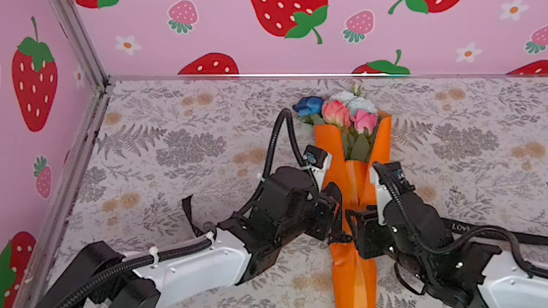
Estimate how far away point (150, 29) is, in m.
1.172
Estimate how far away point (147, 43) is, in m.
1.206
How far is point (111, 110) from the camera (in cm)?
117.9
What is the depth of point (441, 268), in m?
0.655
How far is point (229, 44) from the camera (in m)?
1.206
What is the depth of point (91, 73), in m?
1.233
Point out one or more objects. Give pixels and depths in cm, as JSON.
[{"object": "blue fake rose", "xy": [311, 104], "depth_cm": 111.9}]
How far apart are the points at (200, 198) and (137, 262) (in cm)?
52.8
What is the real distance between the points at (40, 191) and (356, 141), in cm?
66.3
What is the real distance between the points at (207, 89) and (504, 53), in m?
0.740
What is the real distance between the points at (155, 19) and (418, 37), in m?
0.619
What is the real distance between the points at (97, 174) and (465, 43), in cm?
90.0
